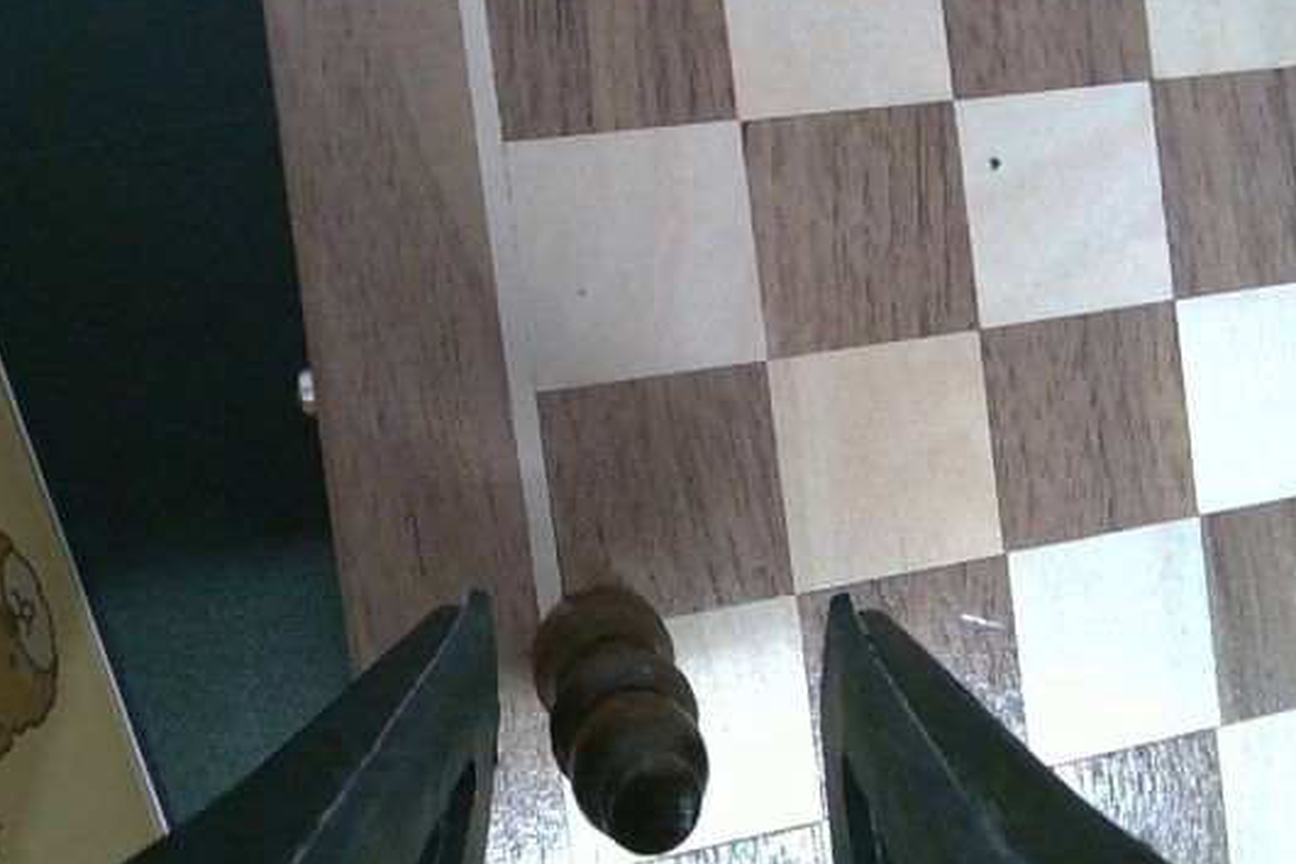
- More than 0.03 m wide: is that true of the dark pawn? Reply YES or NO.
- NO.
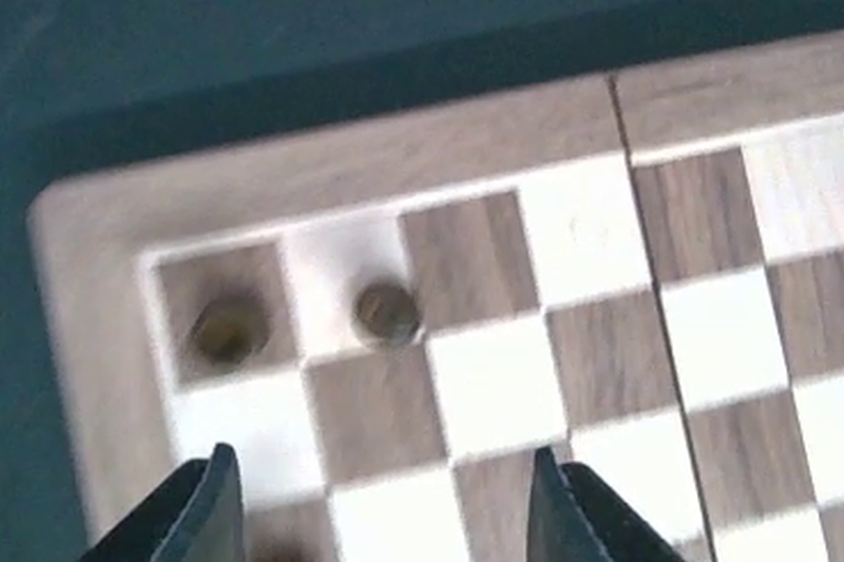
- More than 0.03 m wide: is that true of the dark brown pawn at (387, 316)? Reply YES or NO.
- NO.
